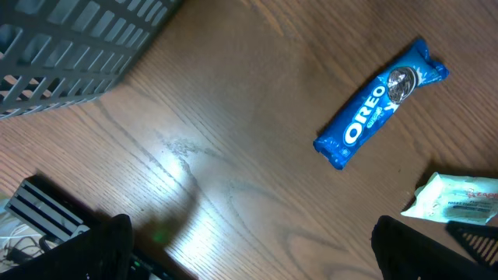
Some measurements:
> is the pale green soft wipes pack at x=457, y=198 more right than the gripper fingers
Yes
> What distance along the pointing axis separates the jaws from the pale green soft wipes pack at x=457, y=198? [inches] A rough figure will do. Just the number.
9
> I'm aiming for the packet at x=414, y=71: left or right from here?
right
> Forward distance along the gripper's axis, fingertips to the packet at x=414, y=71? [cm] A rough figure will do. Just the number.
26
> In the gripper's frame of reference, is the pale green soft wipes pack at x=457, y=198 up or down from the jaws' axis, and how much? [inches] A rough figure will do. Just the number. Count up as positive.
-7
